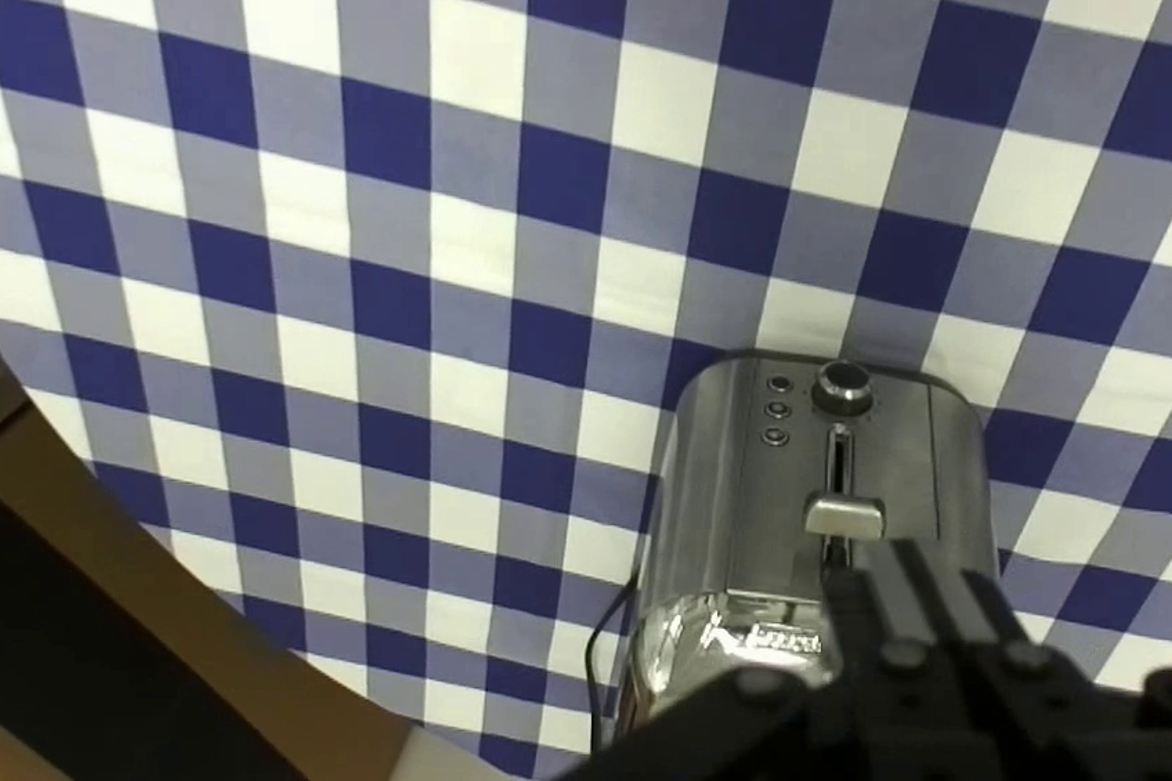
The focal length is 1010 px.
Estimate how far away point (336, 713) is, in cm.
112.2
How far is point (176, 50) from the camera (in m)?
0.439
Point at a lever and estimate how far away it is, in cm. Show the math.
Location: (846, 519)
Edge pixels: (804, 512), (885, 523)
Span in pixels = sqrt((885 - 804)**2 + (523 - 512)**2) = 82 px
True span ~ 2.9 cm
Depth = focal length * true span / span in pixels = 1010 * 2.9 / 82 = 35.7 cm
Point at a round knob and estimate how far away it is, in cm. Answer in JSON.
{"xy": [842, 386], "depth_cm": 43.9}
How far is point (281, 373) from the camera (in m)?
0.541
